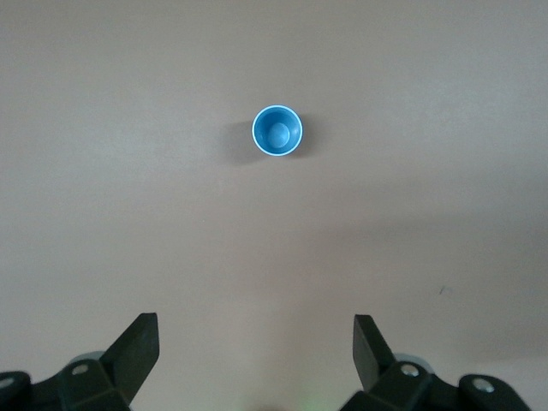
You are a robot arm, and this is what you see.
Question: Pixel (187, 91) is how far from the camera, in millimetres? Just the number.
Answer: 605

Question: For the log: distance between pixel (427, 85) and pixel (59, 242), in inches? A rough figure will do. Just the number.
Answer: 30

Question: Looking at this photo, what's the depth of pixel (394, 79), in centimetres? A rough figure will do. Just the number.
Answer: 61

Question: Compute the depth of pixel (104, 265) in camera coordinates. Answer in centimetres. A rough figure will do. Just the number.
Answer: 65

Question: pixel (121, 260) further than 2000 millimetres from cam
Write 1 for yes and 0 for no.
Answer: 0

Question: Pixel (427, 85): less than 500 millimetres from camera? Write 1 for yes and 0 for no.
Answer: 0

